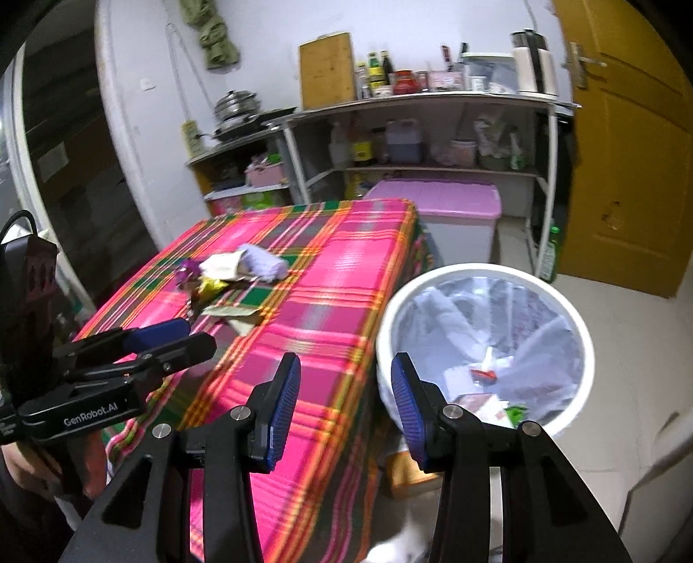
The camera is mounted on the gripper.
Please report the distance between the lens and the pink-lidded storage box located at (438, 203).
=> About 91.1 centimetres.
